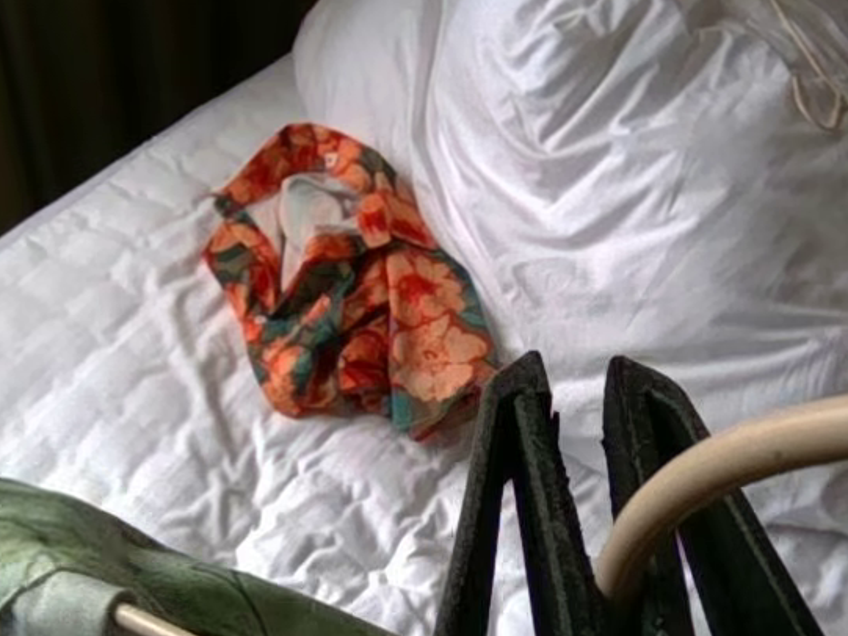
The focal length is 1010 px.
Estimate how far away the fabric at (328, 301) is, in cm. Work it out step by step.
Real span ≈ 22.9 cm
Opposite edges: (249, 355), (430, 234)
Span in the image = sqrt((430 - 249)^2 + (355 - 234)^2) = 218 px
Distance from the camera = focal length * real span / span in the image = 1010 * 22.9 / 218 = 106.1 cm
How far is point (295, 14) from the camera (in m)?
2.11
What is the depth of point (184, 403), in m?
1.02
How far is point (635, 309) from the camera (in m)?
0.96
